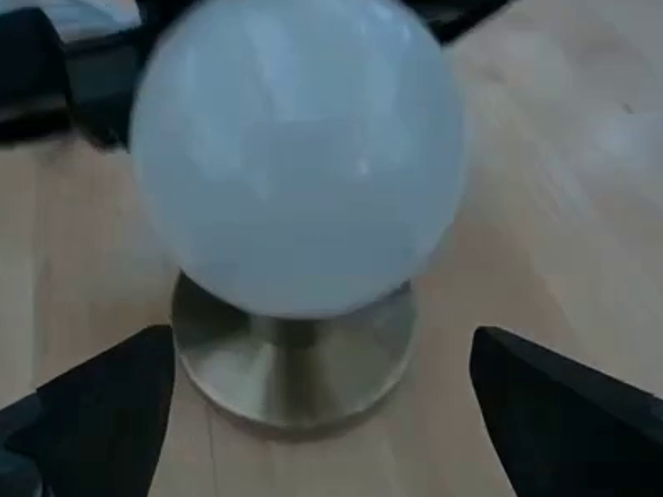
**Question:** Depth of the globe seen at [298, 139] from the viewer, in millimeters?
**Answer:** 113 millimetres

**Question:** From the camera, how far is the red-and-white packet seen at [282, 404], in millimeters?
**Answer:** There isn't a red-and-white packet in this view.

